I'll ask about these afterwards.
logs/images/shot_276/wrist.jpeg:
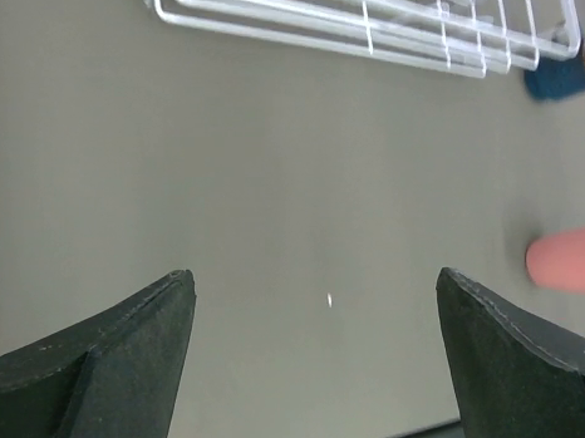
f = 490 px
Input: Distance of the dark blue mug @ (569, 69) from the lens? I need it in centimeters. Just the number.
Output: 56.0
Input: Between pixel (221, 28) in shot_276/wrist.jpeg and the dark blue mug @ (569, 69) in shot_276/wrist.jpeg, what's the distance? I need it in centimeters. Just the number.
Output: 42.5
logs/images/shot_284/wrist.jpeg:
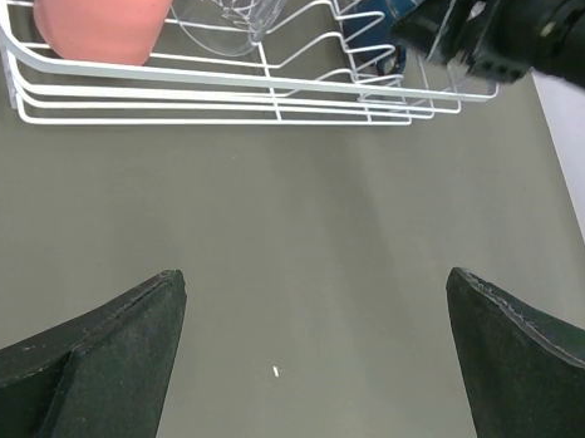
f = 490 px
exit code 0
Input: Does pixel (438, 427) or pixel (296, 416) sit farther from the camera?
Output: pixel (438, 427)
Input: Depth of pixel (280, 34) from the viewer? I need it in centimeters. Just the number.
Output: 46.2
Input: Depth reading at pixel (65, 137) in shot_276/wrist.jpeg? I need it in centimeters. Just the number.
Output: 30.5
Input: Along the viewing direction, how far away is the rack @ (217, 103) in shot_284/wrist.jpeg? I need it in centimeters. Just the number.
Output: 40.2
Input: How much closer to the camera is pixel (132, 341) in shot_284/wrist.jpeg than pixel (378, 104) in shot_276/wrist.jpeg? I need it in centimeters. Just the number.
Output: 34.4
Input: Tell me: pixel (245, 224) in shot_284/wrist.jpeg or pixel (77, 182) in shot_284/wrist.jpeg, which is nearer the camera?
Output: pixel (77, 182) in shot_284/wrist.jpeg
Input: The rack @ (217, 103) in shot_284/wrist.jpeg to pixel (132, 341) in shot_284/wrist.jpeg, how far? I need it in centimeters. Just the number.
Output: 31.8
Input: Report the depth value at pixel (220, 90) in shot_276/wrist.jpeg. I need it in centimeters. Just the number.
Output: 36.6
